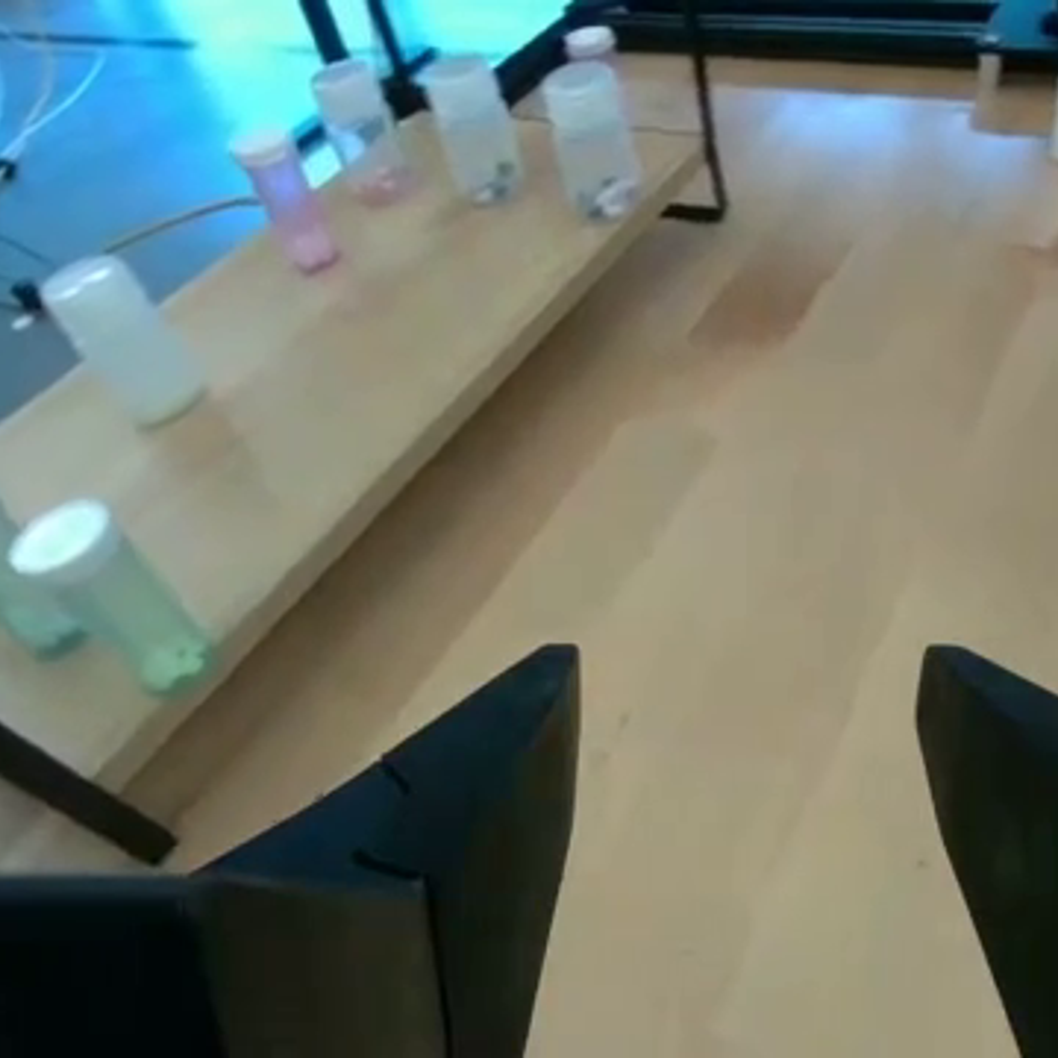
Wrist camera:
Input: Looking at the picture, what's the actual width of the pale greenish white-capped bottle at (74, 553)? In millimetres, please. No need to be exact. Digits only.
Output: 24
Input: How long would the pale greenish white-capped bottle at (74, 553) be if I held it up to a ruler? In millimetres, please. No need to be exact. Digits only.
Output: 68
Input: Please report the distance between the lens and the pale greenish white-capped bottle at (74, 553). In millimetres, please. No need to be exact. Digits only.
Output: 251
